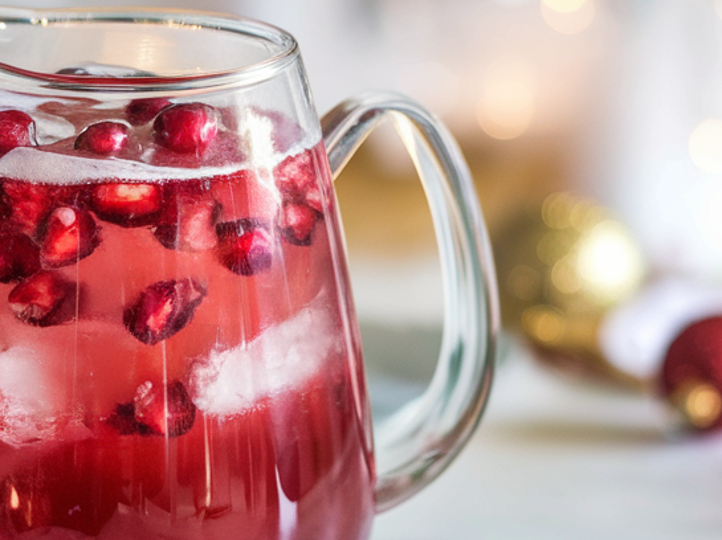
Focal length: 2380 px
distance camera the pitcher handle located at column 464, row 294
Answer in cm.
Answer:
60.5 cm
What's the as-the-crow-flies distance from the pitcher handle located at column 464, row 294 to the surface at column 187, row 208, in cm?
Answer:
10.0 cm
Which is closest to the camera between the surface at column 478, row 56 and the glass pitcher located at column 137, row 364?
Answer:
the glass pitcher located at column 137, row 364
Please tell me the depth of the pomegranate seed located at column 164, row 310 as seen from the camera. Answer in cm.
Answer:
53.5 cm
